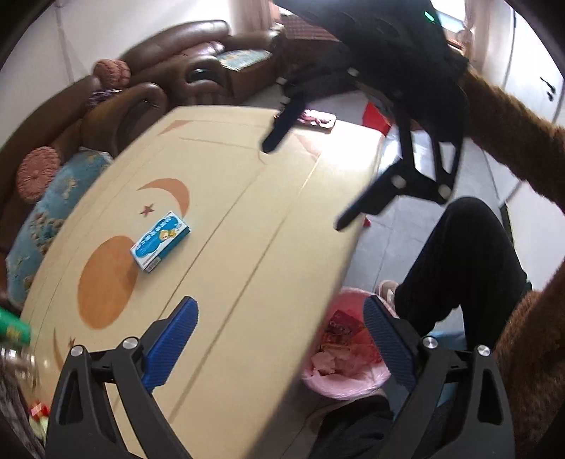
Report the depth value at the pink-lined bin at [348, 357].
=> From where the picture was taken, the pink-lined bin at [348, 357] is about 534 mm away.
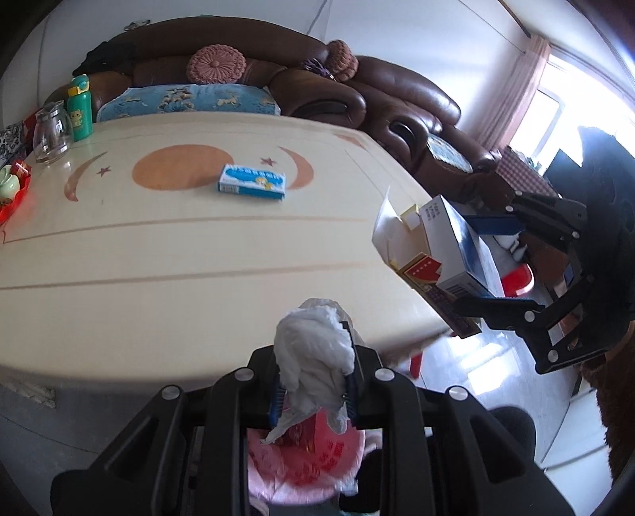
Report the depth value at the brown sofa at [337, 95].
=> From where the picture was taken, the brown sofa at [337, 95] is about 1025 mm away.
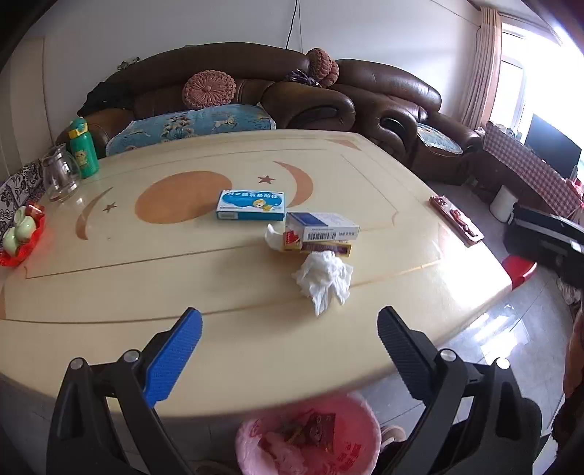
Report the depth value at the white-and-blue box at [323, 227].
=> From where the picture was taken, the white-and-blue box at [323, 227] is about 277 mm away.
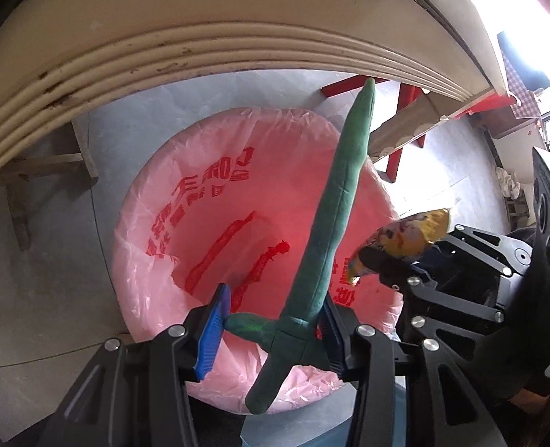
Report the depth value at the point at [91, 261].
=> From where the picture was taken, the point at [91, 261] is about 318 mm away.
